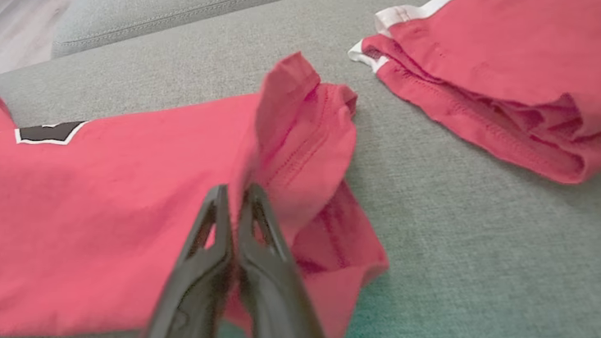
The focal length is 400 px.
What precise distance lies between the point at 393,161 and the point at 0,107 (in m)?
0.274

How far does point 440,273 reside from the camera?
15.8cm

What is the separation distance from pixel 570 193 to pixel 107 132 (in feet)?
0.683

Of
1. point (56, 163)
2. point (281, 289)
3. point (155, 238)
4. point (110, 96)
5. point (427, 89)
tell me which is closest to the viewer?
point (281, 289)

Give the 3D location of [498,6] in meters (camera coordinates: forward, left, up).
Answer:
(0.235, -0.105, 0.088)

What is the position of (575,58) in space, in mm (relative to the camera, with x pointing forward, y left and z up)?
(183, -112, 45)

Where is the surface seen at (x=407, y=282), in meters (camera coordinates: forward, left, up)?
(0.156, -0.038, -0.041)

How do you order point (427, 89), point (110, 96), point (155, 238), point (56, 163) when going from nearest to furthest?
point (155, 238)
point (56, 163)
point (427, 89)
point (110, 96)

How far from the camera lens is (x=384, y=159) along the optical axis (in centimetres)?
19.8

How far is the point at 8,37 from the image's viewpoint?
1609 millimetres

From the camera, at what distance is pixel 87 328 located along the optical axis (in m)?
0.140

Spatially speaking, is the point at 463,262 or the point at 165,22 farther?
the point at 165,22

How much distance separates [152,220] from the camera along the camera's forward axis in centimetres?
15.2

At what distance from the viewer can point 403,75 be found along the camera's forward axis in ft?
0.778

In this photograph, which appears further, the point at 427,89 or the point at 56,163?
the point at 427,89

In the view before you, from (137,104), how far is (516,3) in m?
0.229

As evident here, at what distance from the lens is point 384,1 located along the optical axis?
0.334m

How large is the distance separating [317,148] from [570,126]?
9.8 centimetres

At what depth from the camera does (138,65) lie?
30.8 centimetres

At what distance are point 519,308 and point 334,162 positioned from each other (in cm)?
7.8

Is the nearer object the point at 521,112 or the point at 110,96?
the point at 521,112

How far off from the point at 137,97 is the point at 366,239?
18.9 centimetres

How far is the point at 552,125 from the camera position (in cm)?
17.6
